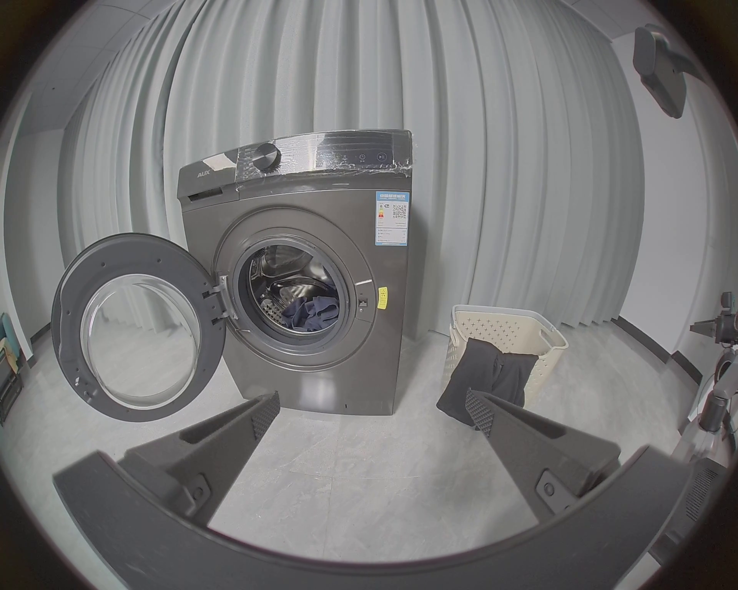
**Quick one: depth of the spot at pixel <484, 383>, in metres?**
0.465m.

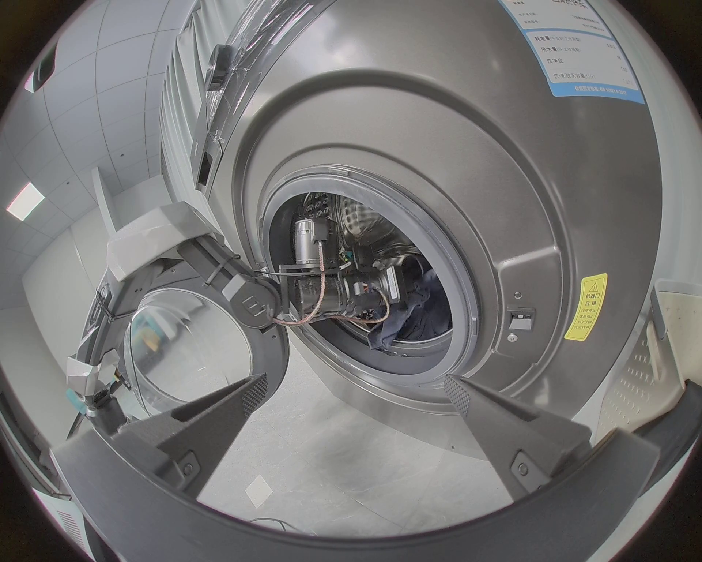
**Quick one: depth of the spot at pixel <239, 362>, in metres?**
0.352m.

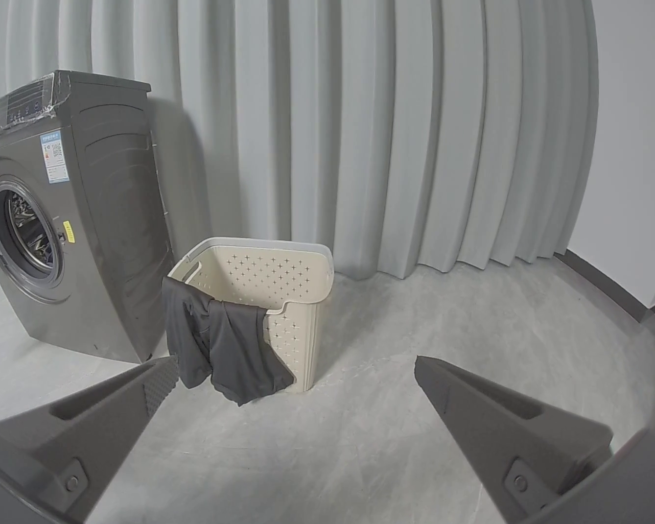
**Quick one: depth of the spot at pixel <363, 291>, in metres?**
1.115m.

